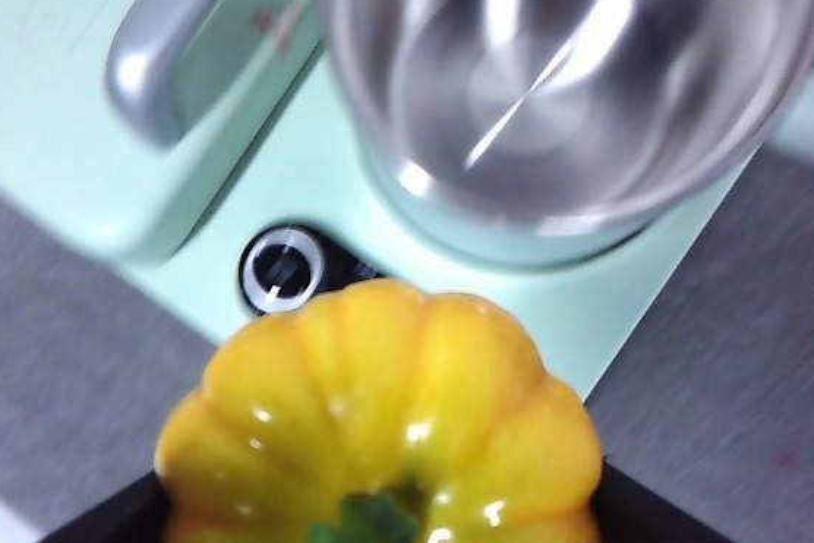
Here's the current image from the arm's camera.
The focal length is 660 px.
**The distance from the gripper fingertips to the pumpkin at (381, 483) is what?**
Roughly 0.020 metres.

